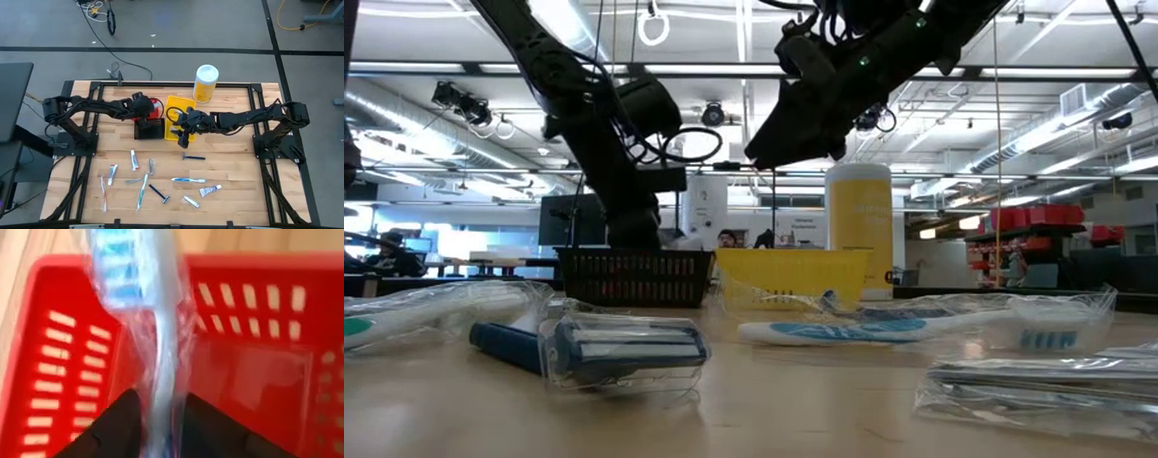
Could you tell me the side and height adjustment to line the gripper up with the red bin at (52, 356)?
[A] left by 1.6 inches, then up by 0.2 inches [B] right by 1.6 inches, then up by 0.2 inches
A
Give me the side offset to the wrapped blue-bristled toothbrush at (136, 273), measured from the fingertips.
left by 0.3 inches
